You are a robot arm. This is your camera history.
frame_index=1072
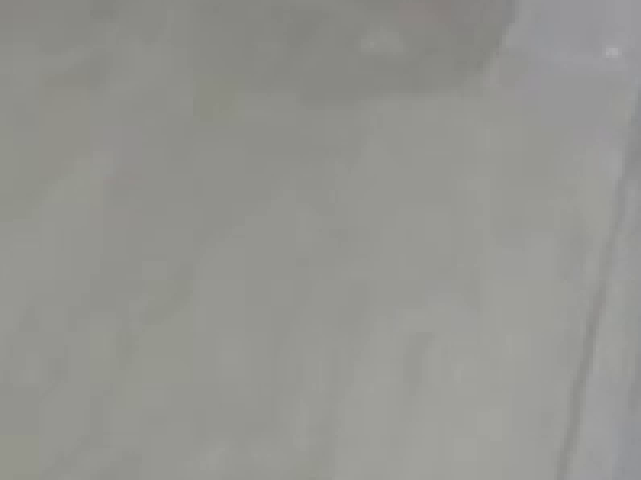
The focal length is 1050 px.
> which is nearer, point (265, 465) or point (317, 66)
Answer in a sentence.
Weighing point (265, 465) against point (317, 66) for camera distance, the nearer is point (265, 465).
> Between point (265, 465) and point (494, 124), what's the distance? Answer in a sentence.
The straight-line distance between point (265, 465) and point (494, 124) is 8.0 centimeters.
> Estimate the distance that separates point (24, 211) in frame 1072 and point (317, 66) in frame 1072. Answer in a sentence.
The distance separating point (24, 211) in frame 1072 and point (317, 66) in frame 1072 is roughly 6.2 centimeters.
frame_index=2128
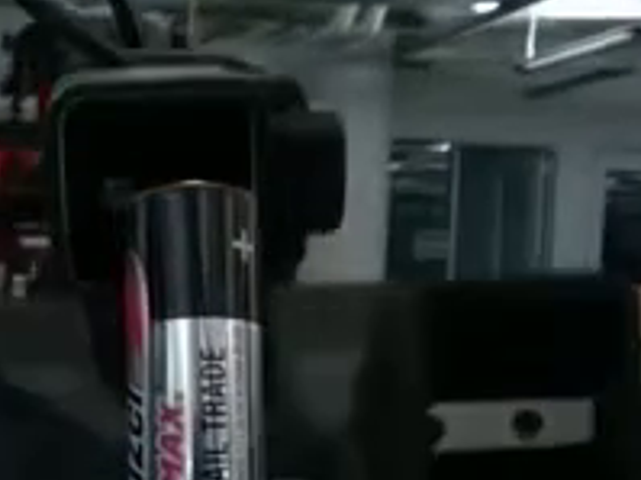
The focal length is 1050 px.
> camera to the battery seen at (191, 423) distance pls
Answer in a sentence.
The image puts the battery seen at (191, 423) at a depth of 10.3 centimeters.
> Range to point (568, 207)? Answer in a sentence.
The depth at point (568, 207) is 522.4 centimeters.
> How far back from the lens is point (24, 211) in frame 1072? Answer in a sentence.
Seen from the camera, point (24, 211) in frame 1072 lies at a depth of 17.4 centimeters.
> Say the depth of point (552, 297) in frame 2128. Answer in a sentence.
Point (552, 297) in frame 2128 appears at a camera distance of 22.9 centimeters.
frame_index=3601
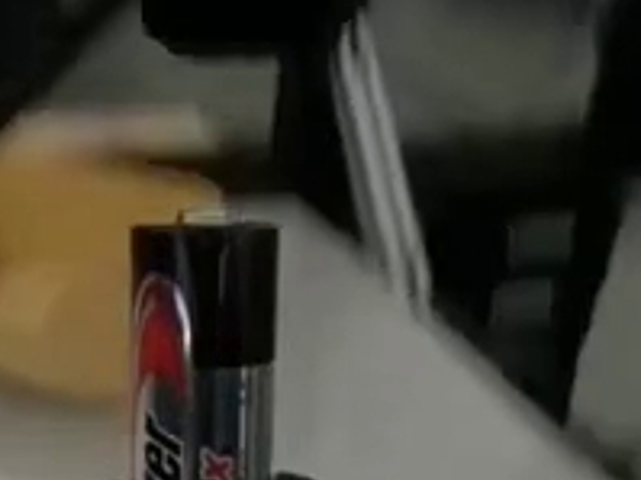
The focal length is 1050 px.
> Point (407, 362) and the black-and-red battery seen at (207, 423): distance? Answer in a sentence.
From point (407, 362) to the black-and-red battery seen at (207, 423) it is 36.9 centimeters.
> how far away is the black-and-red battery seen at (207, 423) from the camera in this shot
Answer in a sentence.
The camera's distance to the black-and-red battery seen at (207, 423) comes out to 9.2 centimeters.
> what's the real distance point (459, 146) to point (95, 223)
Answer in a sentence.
Going straight from point (459, 146) to point (95, 223) covers 29.1 centimeters.
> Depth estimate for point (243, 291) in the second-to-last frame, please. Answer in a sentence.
The camera's distance to point (243, 291) in the second-to-last frame comes out to 10.9 centimeters.
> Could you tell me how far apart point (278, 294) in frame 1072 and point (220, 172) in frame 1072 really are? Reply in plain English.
Straight-line distance, point (278, 294) in frame 1072 to point (220, 172) in frame 1072: 2.6 centimeters.
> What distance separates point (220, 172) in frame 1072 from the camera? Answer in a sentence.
Point (220, 172) in frame 1072 has a depth from the camera of 18.5 centimeters.
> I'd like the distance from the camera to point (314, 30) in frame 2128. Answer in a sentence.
By my estimate, point (314, 30) in frame 2128 is 515.0 centimeters from the camera.
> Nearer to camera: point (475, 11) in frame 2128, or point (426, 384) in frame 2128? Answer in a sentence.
Of the two, point (475, 11) in frame 2128 and point (426, 384) in frame 2128, the one nearest the camera is point (426, 384) in frame 2128.
